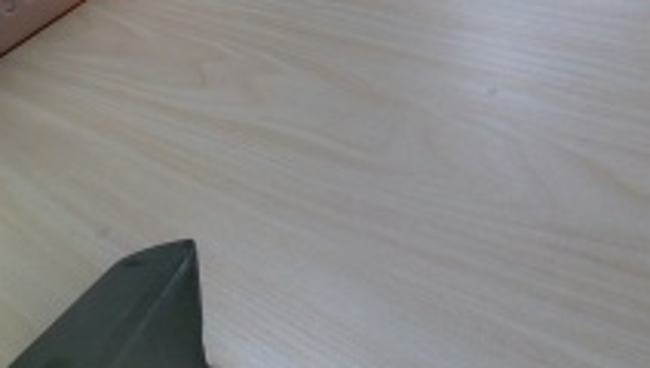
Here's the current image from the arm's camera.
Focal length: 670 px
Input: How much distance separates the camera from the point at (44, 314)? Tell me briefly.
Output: About 0.24 m from the camera.
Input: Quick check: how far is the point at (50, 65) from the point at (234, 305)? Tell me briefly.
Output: About 0.24 m.
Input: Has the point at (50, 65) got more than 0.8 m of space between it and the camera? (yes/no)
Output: no
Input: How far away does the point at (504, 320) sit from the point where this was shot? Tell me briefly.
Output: Looks like 0.18 m.
